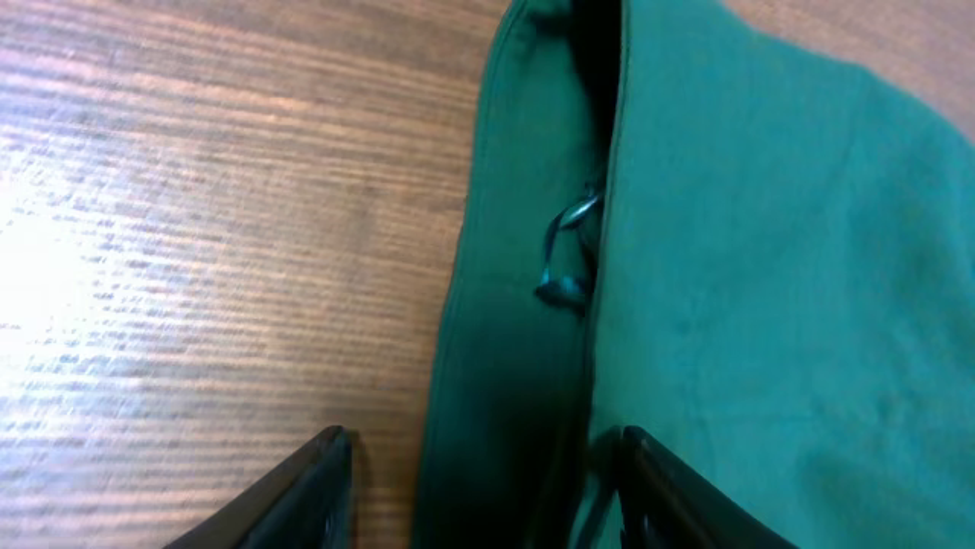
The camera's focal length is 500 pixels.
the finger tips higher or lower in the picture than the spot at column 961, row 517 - higher
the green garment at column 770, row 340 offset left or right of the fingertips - 8.5 cm to the right
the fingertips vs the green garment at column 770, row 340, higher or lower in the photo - lower
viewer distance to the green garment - 14.7 cm
